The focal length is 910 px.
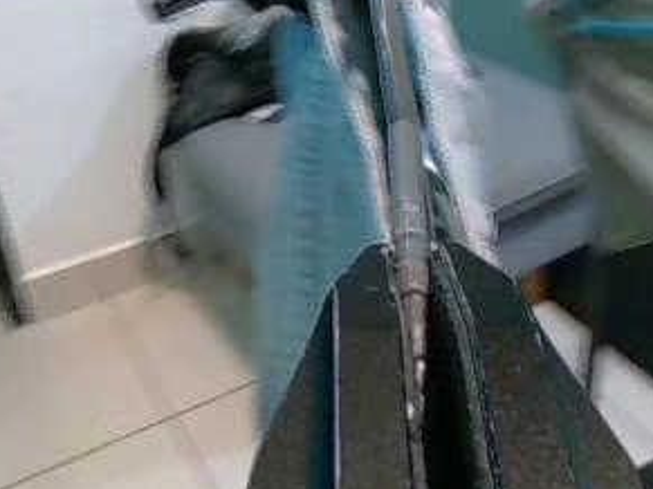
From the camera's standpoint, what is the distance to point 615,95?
61.0 centimetres

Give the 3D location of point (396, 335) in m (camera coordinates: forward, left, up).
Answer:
(0.083, -0.006, -0.008)

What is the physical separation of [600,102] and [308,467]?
1.945 ft

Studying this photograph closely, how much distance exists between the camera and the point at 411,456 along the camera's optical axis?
7.2cm

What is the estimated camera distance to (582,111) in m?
0.648

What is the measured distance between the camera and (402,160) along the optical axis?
0.111 m

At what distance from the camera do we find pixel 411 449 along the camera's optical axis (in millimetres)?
73

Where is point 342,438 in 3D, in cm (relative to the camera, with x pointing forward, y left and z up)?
(7.3, -0.1, -1.5)

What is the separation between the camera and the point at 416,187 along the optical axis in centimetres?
10.7

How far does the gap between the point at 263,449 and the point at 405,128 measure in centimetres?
5.1

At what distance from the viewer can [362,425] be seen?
7.4cm

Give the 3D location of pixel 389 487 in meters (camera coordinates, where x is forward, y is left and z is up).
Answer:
(0.069, -0.005, -0.018)

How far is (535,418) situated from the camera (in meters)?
0.076

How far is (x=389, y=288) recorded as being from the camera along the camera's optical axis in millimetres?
89
